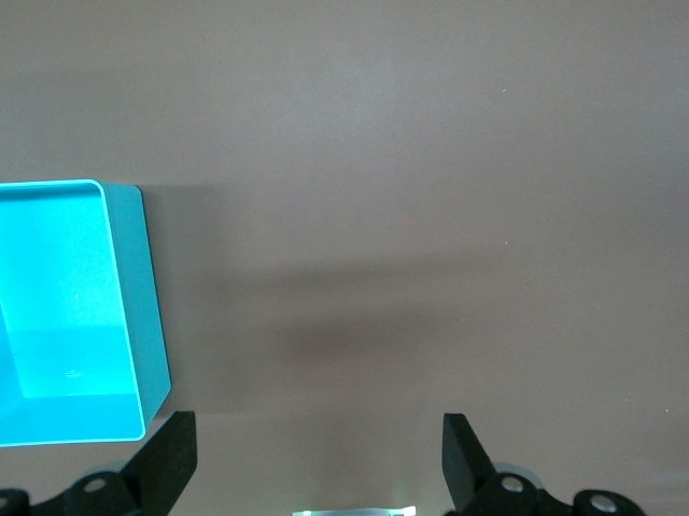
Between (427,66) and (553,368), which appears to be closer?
(427,66)

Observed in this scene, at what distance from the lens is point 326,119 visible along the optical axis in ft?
1.700

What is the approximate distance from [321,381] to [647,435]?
0.497 metres

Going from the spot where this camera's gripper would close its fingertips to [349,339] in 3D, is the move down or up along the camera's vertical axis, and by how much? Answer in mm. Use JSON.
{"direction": "down", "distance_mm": 45}

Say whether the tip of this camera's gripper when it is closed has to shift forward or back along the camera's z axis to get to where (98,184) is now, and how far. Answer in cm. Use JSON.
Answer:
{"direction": "forward", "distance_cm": 27.4}

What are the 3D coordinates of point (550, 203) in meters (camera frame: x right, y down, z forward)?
(0.265, -0.077, 0.542)

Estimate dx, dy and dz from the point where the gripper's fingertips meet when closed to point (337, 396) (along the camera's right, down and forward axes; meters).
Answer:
(-0.005, 0.132, 0.443)

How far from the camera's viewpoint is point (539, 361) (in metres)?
0.594

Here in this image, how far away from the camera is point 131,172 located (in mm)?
533

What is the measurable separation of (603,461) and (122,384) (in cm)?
73.1

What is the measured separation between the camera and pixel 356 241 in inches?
21.81

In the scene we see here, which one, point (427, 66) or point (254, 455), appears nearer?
point (427, 66)

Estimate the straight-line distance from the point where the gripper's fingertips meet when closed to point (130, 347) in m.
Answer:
0.401

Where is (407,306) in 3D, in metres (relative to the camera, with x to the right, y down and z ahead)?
(0.082, 0.061, 0.575)

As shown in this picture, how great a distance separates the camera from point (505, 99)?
51.2 cm

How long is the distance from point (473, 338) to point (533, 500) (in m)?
0.508

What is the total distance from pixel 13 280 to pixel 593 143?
2.588ft

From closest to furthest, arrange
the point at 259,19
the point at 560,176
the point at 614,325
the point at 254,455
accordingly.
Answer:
1. the point at 259,19
2. the point at 560,176
3. the point at 614,325
4. the point at 254,455

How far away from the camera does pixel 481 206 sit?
21.38 inches

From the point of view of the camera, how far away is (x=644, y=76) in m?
0.505

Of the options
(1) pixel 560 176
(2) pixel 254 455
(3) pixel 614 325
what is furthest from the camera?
(2) pixel 254 455

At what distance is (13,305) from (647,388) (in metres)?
0.910

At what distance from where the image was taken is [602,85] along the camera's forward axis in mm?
508

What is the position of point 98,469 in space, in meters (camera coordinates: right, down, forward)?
(-0.382, 0.317, 0.633)

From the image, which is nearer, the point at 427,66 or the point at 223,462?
the point at 427,66

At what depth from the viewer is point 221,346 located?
0.589 metres

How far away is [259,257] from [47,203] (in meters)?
0.284
